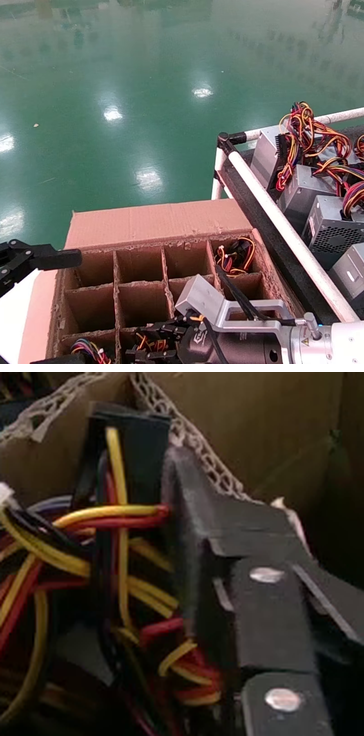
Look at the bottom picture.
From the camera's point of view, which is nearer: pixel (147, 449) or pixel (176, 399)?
pixel (147, 449)
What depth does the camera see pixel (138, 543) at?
approximately 6.5in
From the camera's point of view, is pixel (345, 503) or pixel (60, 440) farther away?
pixel (345, 503)
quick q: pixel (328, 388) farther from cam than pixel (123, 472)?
yes
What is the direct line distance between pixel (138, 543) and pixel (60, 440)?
approximately 1.6in
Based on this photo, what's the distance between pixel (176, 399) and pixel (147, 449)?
approximately 2.0in
